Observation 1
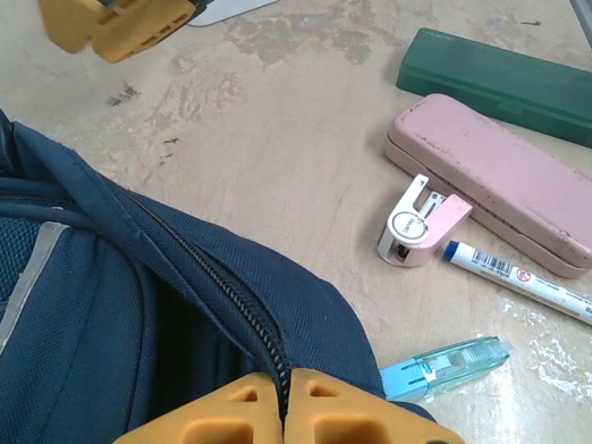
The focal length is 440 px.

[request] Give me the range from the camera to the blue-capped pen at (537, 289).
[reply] The camera is 10.6 inches from the blue-capped pen at (537, 289).
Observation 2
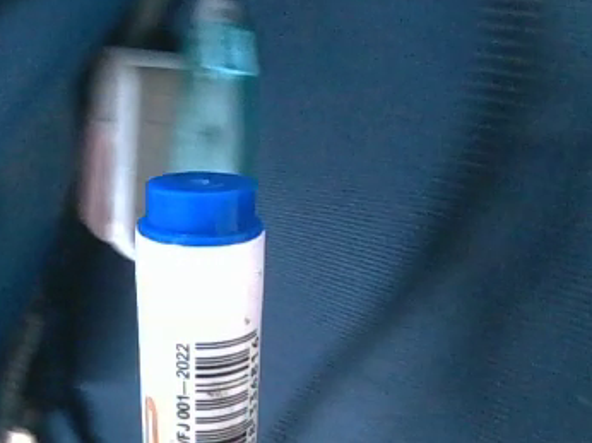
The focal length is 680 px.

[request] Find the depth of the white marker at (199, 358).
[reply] Maybe 2.8 inches.
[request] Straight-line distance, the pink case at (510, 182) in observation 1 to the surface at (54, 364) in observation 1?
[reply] They're about 11.1 inches apart.
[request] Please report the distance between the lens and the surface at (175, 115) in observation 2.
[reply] Roughly 7.7 inches.
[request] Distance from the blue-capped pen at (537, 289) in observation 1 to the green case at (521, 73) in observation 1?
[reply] Just about 8.5 inches.
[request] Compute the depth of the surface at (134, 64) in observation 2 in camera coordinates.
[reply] I'd say 7.6 inches.
